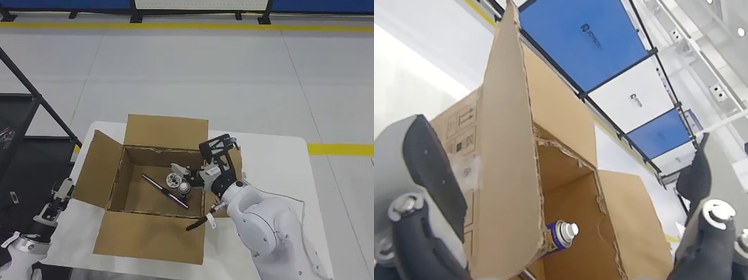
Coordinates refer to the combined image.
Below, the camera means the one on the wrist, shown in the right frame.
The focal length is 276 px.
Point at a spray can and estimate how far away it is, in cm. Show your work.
Position in the image: (557, 234)
Endpoints: (561, 220), (561, 250)
Apparent size = 250 - 220 = 30 px
Actual size ≈ 4.6 cm
Distance from the camera = focal length * actual size / apparent size = 276 * 4.6 / 30 = 42.3 cm
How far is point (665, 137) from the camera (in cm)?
487.6
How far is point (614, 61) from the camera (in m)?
3.227
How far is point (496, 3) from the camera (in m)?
2.365
